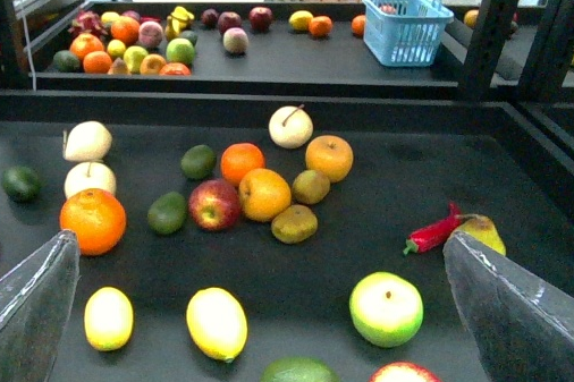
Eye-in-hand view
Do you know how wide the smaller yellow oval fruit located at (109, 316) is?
Something like 6.1 centimetres.

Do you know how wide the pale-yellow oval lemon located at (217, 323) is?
Something like 8.5 centimetres.

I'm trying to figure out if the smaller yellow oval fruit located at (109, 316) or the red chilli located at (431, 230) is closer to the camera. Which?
Pretty sure it's the smaller yellow oval fruit.

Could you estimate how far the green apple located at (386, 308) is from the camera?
I'd say 52.3 centimetres.

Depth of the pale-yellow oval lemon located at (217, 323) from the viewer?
The depth is 52.0 centimetres.

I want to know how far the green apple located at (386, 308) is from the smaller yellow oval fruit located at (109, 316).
Roughly 32.5 centimetres in a straight line.

